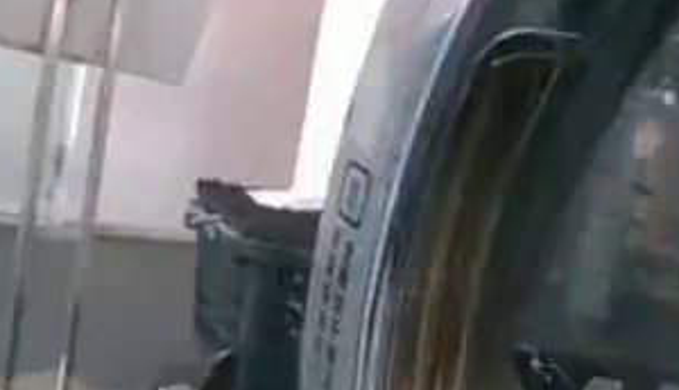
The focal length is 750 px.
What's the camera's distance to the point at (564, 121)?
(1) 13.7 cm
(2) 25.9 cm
2

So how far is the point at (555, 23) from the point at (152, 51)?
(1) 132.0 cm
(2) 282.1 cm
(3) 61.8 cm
1

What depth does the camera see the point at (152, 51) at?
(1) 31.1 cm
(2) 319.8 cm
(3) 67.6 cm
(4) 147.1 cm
4

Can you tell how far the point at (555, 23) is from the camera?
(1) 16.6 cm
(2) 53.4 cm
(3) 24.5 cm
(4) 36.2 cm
3

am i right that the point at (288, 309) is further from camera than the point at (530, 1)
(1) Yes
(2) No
1

